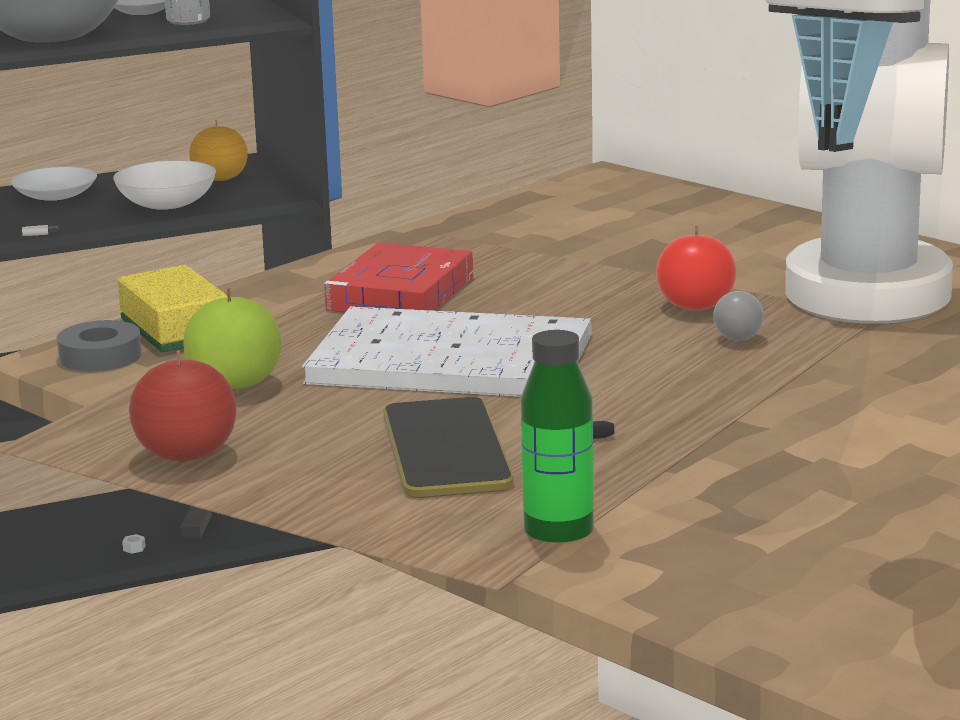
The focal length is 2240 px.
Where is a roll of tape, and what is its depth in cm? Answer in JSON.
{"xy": [99, 345], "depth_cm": 177.0}
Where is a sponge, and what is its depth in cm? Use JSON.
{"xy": [164, 303], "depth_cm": 180.1}
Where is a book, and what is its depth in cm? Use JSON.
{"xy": [433, 350], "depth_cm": 174.8}
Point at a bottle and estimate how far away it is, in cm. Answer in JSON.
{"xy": [557, 442], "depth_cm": 143.0}
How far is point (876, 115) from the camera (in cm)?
176.9
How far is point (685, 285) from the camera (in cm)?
182.7
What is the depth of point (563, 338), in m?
1.428
